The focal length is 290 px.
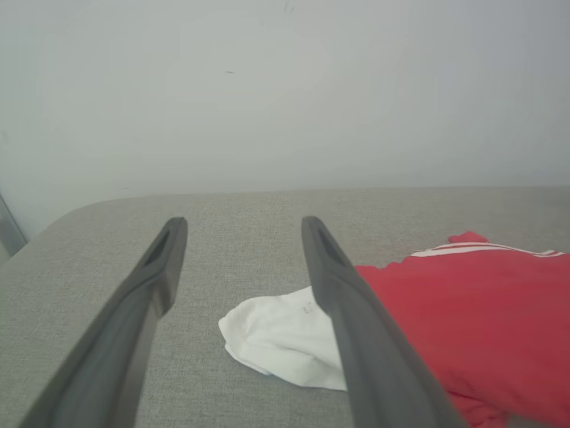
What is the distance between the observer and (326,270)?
8.3 cm

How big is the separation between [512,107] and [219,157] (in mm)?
561

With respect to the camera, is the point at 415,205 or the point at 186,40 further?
the point at 186,40

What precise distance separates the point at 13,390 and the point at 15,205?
26.42 inches

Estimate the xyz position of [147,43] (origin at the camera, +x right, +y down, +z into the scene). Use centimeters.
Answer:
(-24.3, -30.3, 47.9)

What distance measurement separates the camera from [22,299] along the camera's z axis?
274 mm

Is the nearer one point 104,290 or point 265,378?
point 265,378

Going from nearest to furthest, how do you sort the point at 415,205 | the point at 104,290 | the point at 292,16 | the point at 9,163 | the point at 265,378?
the point at 265,378
the point at 104,290
the point at 415,205
the point at 292,16
the point at 9,163

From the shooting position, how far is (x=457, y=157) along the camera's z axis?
0.609 m

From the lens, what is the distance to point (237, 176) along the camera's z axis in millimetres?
620

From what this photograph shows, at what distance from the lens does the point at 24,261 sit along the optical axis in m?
0.334

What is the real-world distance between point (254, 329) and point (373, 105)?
469mm

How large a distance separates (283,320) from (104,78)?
551 millimetres

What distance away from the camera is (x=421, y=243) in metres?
0.332

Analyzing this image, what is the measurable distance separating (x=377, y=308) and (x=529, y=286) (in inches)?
9.11

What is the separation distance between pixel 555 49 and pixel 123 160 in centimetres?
83.2

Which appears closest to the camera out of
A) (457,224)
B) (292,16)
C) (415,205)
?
(457,224)

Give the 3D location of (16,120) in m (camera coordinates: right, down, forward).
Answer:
(-0.567, -0.197, 0.539)

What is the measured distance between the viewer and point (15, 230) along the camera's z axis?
671 mm

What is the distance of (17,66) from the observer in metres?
0.484

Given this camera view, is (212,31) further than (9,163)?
No

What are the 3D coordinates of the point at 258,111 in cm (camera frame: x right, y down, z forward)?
(-5.1, -19.6, 54.9)

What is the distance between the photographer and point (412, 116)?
0.563 m
